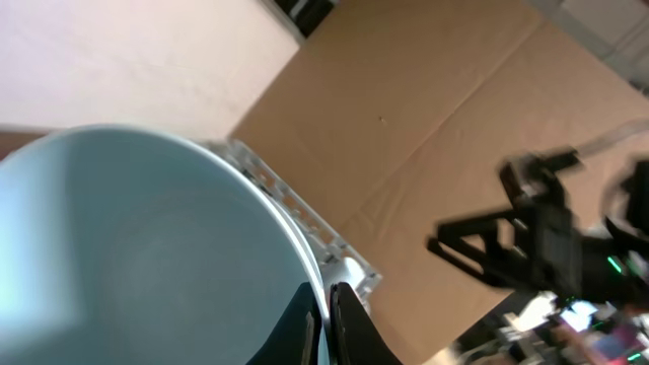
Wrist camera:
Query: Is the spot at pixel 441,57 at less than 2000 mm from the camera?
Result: yes
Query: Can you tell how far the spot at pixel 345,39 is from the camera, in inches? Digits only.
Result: 32.7
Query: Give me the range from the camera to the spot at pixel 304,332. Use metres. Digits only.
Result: 0.065
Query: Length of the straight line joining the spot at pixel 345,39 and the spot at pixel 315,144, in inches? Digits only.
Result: 10.9
